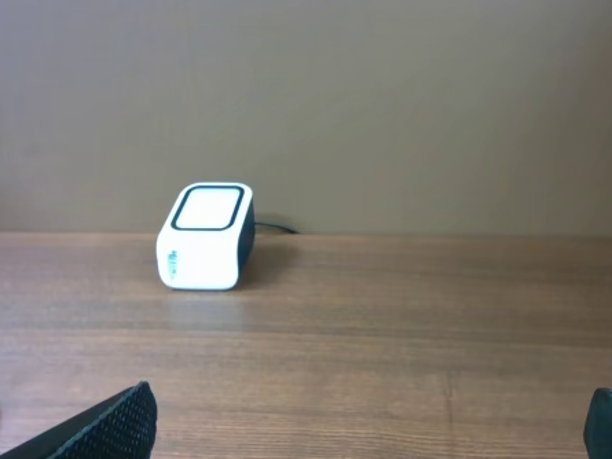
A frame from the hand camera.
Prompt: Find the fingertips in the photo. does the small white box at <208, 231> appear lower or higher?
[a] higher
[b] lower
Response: a

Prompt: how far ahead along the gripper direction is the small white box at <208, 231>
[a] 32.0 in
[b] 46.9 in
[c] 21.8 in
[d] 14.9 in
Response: d

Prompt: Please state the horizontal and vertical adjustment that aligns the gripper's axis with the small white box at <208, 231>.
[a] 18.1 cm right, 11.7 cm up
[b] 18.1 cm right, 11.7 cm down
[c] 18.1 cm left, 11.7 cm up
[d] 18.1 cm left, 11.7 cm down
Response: d

